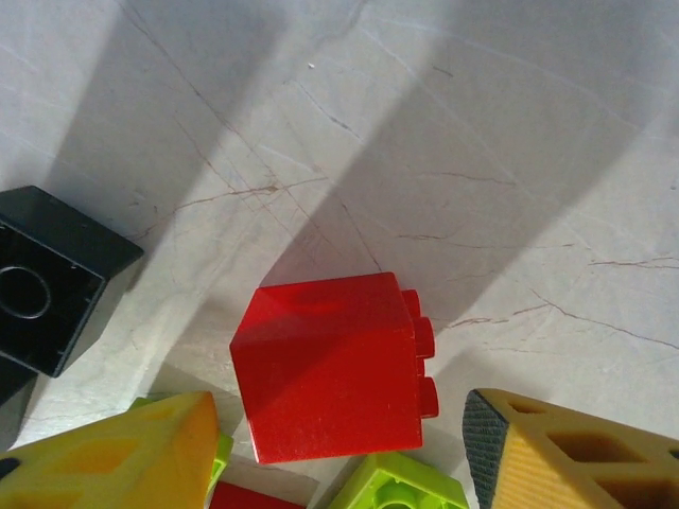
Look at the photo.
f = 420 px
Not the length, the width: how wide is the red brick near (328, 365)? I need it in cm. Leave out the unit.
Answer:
4.5
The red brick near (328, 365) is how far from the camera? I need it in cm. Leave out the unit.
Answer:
8.5
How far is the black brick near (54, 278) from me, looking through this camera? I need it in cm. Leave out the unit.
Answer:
9.1
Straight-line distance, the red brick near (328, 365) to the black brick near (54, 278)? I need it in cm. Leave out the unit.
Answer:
6.3
